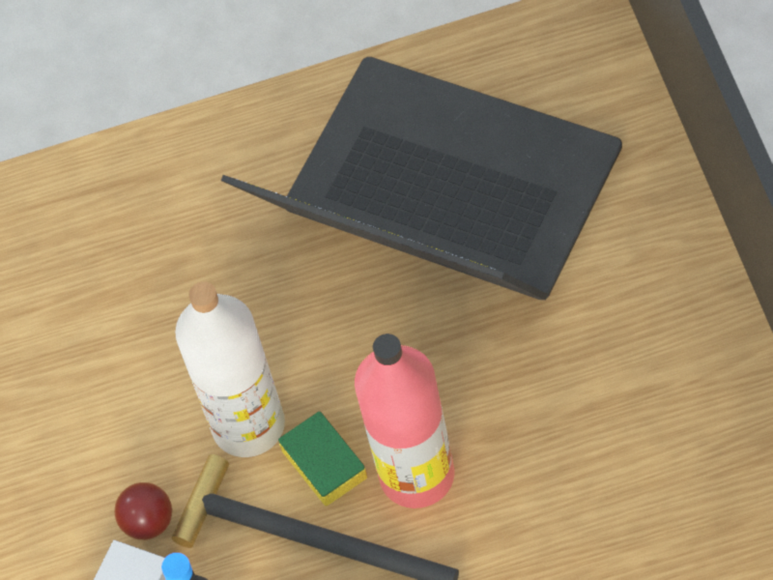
Checking: how far is the ball at (143, 510) from my camera right now? Roughly is fine. Use a full sentence.
From the look of it, the ball at (143, 510) is 3.0 m from the camera.

depth from camera for pixel (222, 571)
Roughly is fine. Tell me briefly.
Along the camera's viewing axis, pixel (222, 571) is 3.0 m out.

Pixel (172, 136) closer than the bottle at (405, 423)? Write 1 for yes and 0 for no.
0

Could you estimate how far pixel (446, 488) is from the camera? Roughly is fine. Tell me briefly.
Pixel (446, 488) appears at a camera distance of 3.0 m.

Given 1 m, is the laptop at (451, 177) nearer the camera than that? Write 1 for yes and 0 for no.
0

i need the depth for pixel (352, 127)
Roughly is fine. Tell me briefly.
The camera sees pixel (352, 127) at a depth of 3.3 m.

Are the camera and pixel (294, 543) less than 6 m apart? Write 1 for yes and 0 for no.
1

How much is the distance from pixel (446, 488) to the laptop at (451, 177)? Roughly is fine. Use a full sentence.
The actual distance between pixel (446, 488) and the laptop at (451, 177) is close to 0.4 m.

